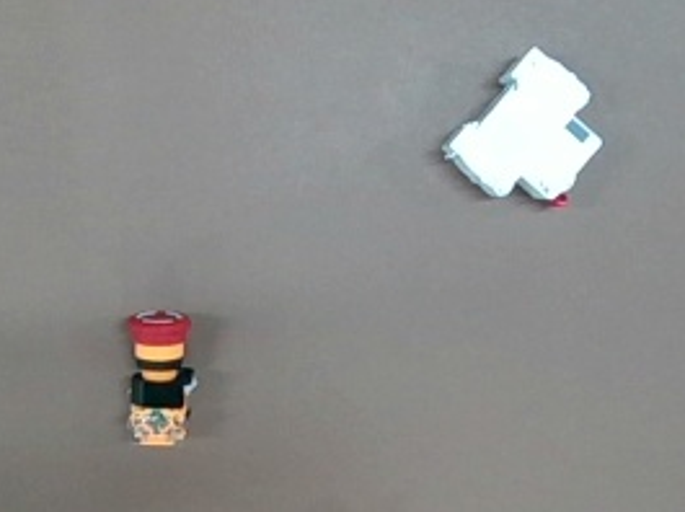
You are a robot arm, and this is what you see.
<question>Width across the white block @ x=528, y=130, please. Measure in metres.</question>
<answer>roughly 0.082 m</answer>
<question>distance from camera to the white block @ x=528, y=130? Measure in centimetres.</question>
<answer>roughly 56.5 cm</answer>
